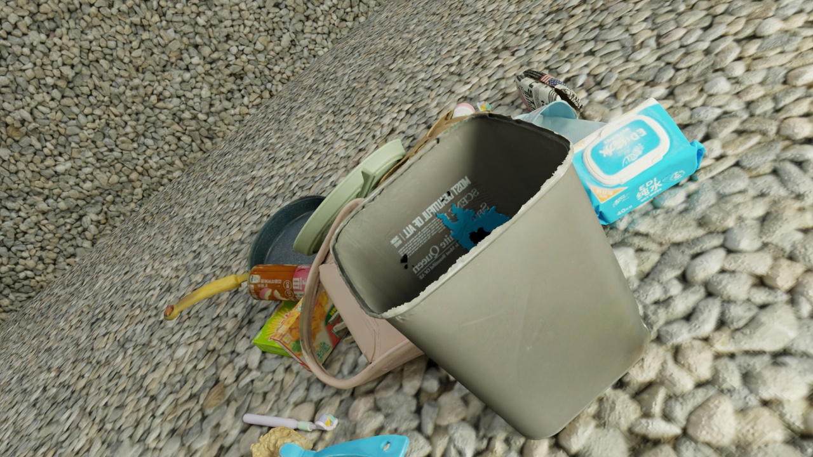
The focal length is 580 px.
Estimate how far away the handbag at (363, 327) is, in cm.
71.4
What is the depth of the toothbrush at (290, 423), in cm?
74.5
